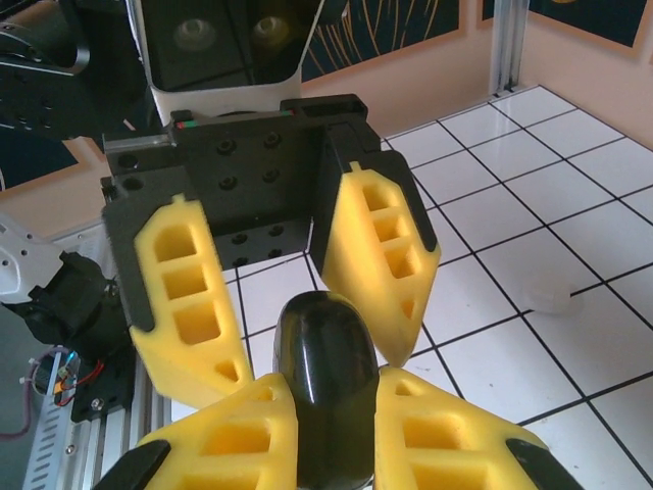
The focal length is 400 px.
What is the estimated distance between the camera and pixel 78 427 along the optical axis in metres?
0.459

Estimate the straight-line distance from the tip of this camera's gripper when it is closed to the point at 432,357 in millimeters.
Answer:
357

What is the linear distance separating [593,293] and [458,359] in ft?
0.545

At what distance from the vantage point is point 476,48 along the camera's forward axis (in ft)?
2.436

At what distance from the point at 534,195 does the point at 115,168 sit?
1.802 ft

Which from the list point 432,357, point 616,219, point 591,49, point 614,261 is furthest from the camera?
point 591,49

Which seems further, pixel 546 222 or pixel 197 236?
pixel 546 222

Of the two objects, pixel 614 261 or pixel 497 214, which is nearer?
pixel 614 261

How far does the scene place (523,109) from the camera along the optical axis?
2.248 feet

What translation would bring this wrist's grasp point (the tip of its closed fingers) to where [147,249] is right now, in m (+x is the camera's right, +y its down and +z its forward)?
(-0.049, -0.034, 0.013)

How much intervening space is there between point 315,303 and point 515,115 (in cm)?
71.3

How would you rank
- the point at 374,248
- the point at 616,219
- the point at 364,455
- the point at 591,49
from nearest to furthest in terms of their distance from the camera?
the point at 364,455 < the point at 374,248 < the point at 616,219 < the point at 591,49

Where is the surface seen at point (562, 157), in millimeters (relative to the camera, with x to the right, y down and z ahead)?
(346, -134, 584)

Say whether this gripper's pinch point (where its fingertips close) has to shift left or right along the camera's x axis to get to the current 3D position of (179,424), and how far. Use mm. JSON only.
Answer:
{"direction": "left", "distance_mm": 27}

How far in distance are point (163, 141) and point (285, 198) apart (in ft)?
0.163

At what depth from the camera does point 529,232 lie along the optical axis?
50.6cm

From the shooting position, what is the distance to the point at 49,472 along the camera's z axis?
43.2cm

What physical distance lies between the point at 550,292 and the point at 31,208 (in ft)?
2.660

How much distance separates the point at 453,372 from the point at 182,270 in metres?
0.364

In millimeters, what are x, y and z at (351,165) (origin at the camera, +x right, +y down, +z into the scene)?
(8, -28, 133)

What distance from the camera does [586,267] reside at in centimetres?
45.3

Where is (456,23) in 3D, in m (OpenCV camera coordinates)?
(0.230, -0.396, 0.703)

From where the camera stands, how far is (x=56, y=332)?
442 mm

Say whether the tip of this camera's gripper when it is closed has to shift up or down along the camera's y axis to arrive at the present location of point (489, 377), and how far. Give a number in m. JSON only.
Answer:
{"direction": "down", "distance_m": 0.092}

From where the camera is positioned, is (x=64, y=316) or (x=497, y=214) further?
(x=497, y=214)

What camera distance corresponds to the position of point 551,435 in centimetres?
35.0

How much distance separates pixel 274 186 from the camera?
15.4 centimetres
